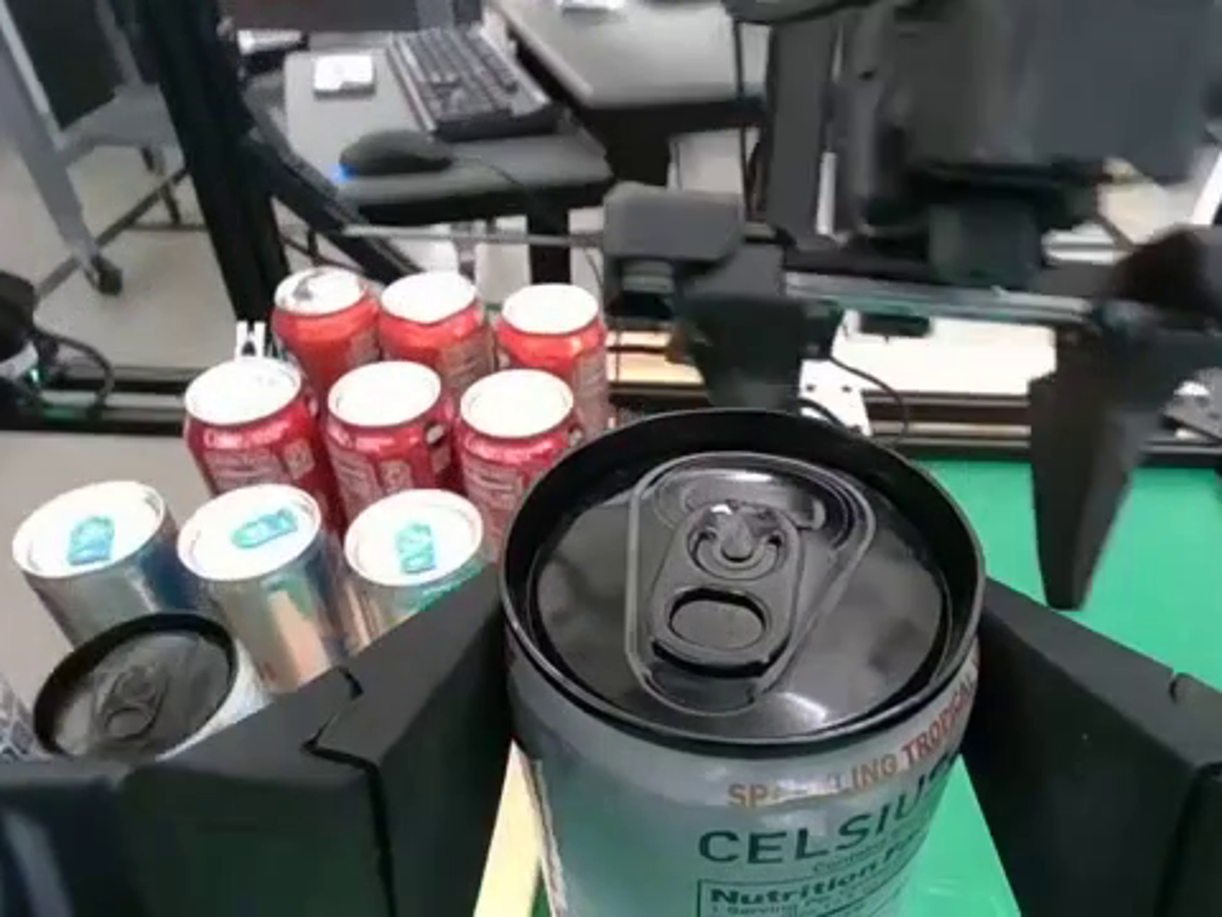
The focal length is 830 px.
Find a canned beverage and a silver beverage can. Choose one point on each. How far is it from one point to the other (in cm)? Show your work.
Canned beverage: pixel (92, 546), depth ≈ 30.7 cm
Silver beverage can: pixel (416, 538), depth ≈ 31.6 cm
Offset in the image plane ≈ 12.0 cm
Depth offset = 31.6 - 30.7 = 0.9 cm
Straight-line distance = √(offset in the image plane² + depth offset²) = √(12.0² + 0.9²) = 12.0 cm
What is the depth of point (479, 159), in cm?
92.6
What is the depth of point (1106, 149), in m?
0.172
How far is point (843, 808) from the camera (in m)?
0.075
